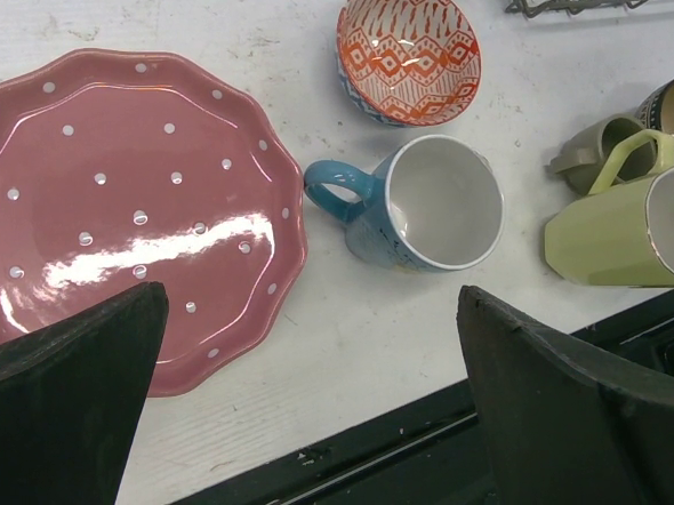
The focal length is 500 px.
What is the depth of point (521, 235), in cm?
43.4
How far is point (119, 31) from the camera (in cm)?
34.6
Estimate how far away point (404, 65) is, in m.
0.409
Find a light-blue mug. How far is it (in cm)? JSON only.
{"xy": [425, 216], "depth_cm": 36.4}
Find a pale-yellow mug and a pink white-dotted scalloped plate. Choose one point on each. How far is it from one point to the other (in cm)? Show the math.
Pale-yellow mug: pixel (624, 241), depth ≈ 34.9 cm
Pink white-dotted scalloped plate: pixel (113, 179), depth ≈ 28.2 cm
Offset in the image plane ≈ 33.5 cm
Depth offset = 34.9 − 28.2 = 6.7 cm
Straight-line distance = √(offset in the image plane² + depth offset²) = √(33.5² + 6.7²) = 34.2 cm
